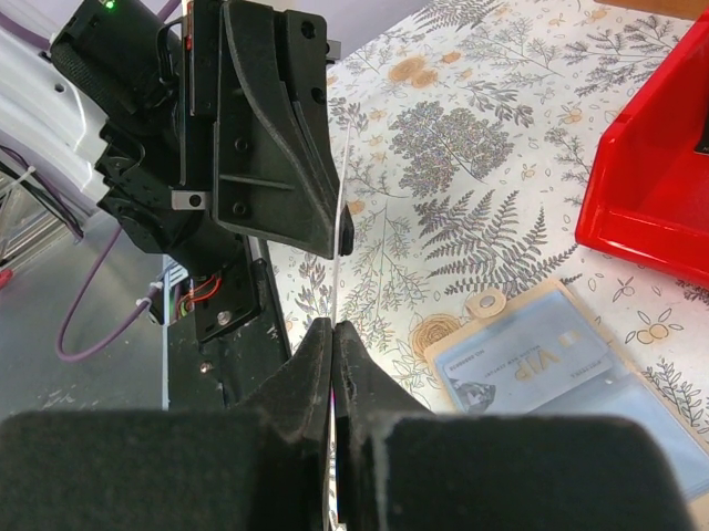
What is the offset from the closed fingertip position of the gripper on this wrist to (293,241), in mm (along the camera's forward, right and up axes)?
(50, -19, 30)

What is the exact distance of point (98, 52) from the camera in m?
0.25

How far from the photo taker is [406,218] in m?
0.43

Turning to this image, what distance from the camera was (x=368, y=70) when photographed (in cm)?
61.5

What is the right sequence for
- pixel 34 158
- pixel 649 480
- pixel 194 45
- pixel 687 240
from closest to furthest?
pixel 649 480
pixel 194 45
pixel 687 240
pixel 34 158

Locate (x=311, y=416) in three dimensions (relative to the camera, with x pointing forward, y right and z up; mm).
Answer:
(73, -7, -23)

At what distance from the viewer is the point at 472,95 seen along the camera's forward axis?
49.0cm

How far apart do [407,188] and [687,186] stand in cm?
21.7

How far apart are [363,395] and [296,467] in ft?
0.14

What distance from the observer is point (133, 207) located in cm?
40.2

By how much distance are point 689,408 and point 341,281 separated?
25.9 cm

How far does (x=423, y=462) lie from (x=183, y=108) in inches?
9.06

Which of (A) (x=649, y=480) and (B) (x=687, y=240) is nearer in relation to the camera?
(A) (x=649, y=480)

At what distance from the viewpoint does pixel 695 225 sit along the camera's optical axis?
0.31 meters

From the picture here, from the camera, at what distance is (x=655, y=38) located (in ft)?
1.38

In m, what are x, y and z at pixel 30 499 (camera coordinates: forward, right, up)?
(0.029, -0.020, -0.015)

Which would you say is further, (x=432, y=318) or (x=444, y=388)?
(x=432, y=318)

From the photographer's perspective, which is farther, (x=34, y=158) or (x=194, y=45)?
(x=34, y=158)

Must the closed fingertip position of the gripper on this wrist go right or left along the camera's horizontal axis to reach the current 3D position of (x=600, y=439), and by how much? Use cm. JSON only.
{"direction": "right", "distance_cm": 2.3}

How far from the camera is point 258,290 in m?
0.46

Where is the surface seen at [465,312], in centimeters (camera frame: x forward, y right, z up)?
(35.0, 8.0, -3.4)

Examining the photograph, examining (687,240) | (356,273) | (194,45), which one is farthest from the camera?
(356,273)

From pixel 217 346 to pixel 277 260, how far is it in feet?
0.34

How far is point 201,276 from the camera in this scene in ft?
1.60

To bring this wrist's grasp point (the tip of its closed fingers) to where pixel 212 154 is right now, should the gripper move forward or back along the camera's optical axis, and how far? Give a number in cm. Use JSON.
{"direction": "forward", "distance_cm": 8.2}

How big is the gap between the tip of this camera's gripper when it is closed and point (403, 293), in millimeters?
239

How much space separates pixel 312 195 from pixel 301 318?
24.4 centimetres
